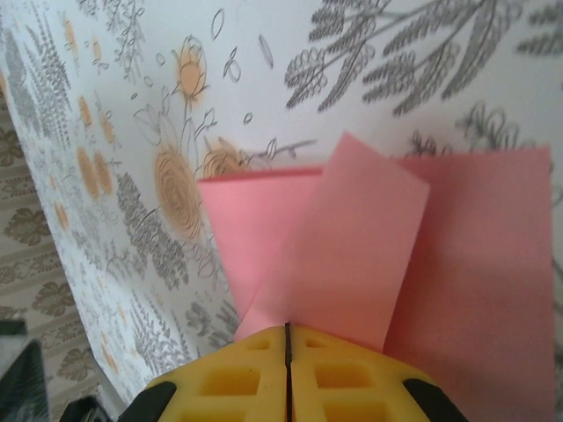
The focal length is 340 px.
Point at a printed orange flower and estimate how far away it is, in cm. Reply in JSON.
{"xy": [177, 192], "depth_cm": 14.7}
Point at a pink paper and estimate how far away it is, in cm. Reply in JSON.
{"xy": [335, 276], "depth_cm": 7.4}
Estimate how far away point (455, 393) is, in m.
0.073
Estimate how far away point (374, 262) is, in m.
0.067
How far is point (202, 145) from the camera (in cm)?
12.0
